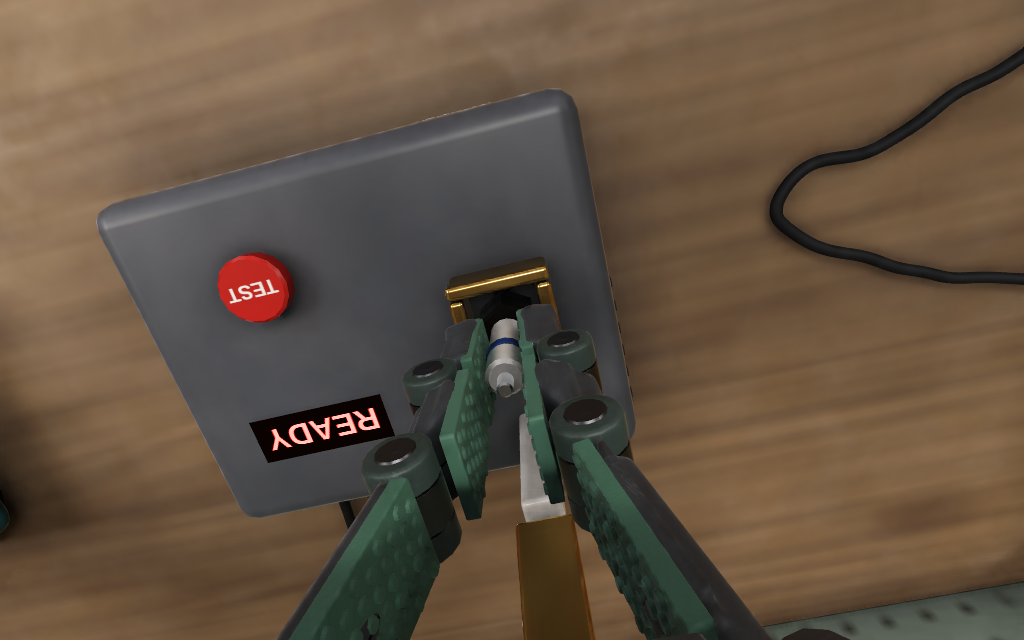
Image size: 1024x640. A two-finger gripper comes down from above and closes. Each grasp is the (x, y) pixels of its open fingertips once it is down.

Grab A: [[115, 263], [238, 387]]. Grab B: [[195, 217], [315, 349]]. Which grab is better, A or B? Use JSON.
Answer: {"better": "B", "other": "misses"}

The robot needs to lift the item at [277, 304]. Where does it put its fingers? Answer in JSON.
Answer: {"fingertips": [[219, 230], [299, 334]]}

